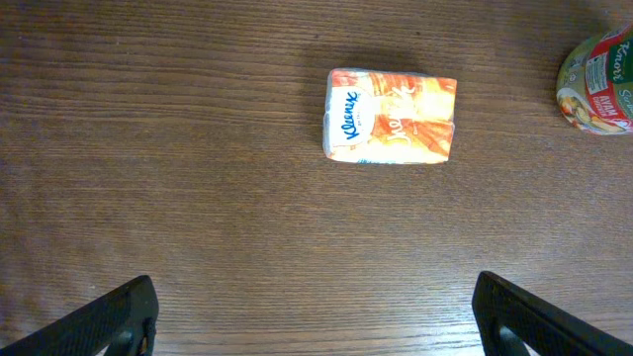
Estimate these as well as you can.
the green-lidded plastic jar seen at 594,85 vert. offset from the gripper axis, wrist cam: Up 0.039 metres.
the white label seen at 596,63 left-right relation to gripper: Right.
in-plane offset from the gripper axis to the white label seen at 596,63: Right 0.163 metres, up 0.051 metres.
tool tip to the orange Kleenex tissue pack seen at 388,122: 0.122 metres.
